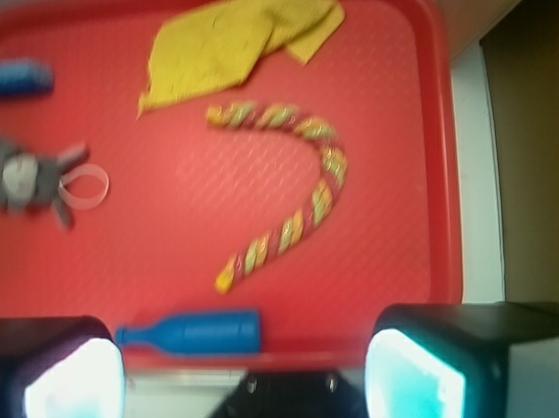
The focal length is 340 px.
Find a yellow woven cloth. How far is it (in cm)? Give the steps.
Location: (207, 49)
Opposite edges: (149, 67), (340, 6)
Size in the image = √((340 − 149)² + (67 − 6)²) = 201 px
True size ≈ 16.1 cm
Distance = focal length × true size ÷ size in the image = 340 × 16.1 ÷ 201 = 27.2 cm
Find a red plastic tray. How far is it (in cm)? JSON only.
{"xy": [196, 190], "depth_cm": 26.7}
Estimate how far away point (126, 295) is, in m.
0.270
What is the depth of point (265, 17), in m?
0.241
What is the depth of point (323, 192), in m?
0.243
